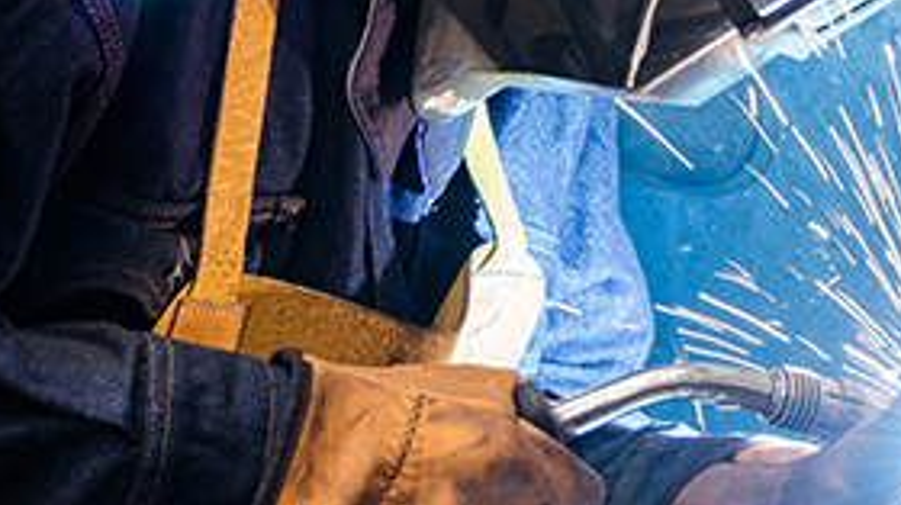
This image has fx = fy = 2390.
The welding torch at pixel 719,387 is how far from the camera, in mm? 1108 mm
